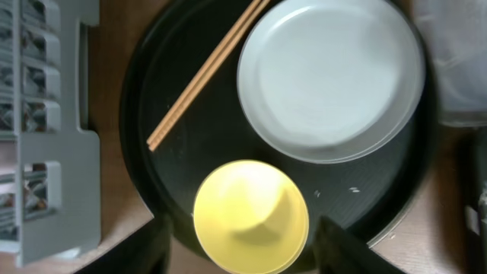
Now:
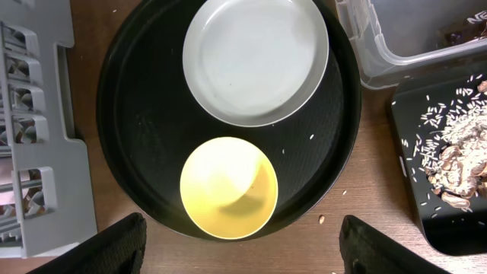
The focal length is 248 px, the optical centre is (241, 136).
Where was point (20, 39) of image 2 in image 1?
[39, 10]
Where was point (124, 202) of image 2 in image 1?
[135, 207]
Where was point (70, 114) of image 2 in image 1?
[85, 101]
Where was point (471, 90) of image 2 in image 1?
out of view
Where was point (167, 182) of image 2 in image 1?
[188, 193]
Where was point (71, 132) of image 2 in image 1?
[84, 123]
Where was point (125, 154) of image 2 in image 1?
[143, 156]
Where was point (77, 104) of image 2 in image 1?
[95, 91]
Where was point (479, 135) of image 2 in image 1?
out of view
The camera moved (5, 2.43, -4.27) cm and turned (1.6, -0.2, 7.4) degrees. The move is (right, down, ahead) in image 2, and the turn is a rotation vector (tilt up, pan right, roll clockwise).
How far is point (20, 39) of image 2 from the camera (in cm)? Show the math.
Same point in image 1: (39, 10)
Lens distortion: small
Corrected for the turn = (39, 10) rotated by (-1.6, 0.2, -7.4) degrees = (29, 45)
Parallax in x = 29 − 20 = 9 px, too small to triangulate
Depth ≈ 34.2 cm
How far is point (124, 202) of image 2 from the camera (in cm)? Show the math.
Same point in image 1: (135, 207)
Lens distortion: small
Corrected for the turn = (135, 207) rotated by (-1.6, 0.2, -7.4) degrees = (146, 228)
Parallax in y = 228 − 202 = 26 px
Pixels from centre = 228 − 136 = 92 px
Depth = (focal length × move down − pixels from centre × move ahead) / parallax = (248 × 2.43 − 92 × (-4.27)) / 26 = (602.64 − (-392.84)) / 26 = 995.48 / 26 = 38.3 cm
